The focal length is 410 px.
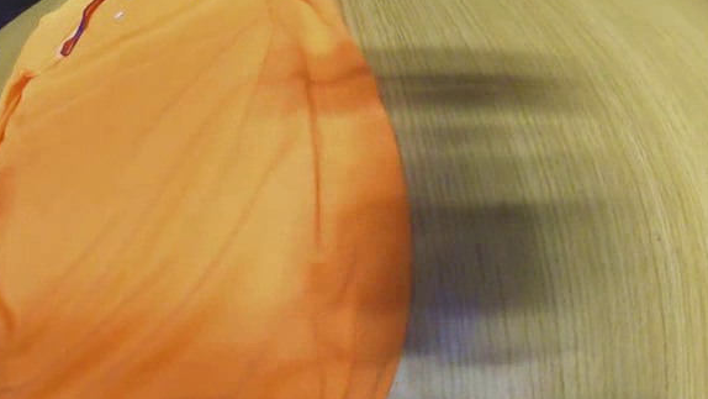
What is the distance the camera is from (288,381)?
12.5 centimetres

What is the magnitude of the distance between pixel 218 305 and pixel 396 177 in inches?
3.49

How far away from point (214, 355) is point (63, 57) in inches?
12.09

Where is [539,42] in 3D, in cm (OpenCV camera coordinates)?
(9.5, -9.9, 17.6)

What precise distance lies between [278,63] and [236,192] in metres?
0.081

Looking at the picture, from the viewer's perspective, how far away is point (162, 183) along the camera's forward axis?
16.7 centimetres

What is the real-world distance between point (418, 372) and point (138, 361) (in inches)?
4.52

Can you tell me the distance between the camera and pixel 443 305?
131 mm

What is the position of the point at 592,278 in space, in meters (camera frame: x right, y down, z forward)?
(0.089, 0.026, 0.125)

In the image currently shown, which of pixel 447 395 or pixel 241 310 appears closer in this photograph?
pixel 447 395

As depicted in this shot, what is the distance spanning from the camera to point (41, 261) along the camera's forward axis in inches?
6.43

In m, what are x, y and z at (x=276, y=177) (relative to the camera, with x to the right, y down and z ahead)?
(-0.031, -0.011, 0.158)

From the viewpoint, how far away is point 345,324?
0.427ft

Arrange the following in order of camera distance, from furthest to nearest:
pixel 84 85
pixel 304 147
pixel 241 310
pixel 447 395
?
pixel 84 85
pixel 304 147
pixel 241 310
pixel 447 395

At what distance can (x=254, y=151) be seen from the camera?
0.167 metres

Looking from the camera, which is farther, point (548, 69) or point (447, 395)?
point (548, 69)

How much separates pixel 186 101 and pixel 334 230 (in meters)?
0.113

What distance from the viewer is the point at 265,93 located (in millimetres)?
179

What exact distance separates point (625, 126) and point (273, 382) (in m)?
0.196

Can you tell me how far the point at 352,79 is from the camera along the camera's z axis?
0.177 metres

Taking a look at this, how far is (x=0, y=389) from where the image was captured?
0.134 m

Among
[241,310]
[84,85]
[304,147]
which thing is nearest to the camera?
[241,310]

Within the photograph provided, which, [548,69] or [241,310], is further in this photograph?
[548,69]
